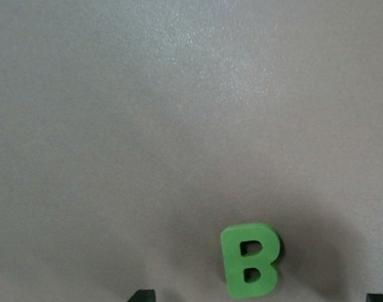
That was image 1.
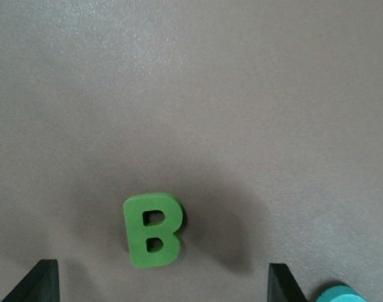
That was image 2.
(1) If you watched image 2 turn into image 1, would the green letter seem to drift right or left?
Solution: right
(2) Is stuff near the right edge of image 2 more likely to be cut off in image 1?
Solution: yes
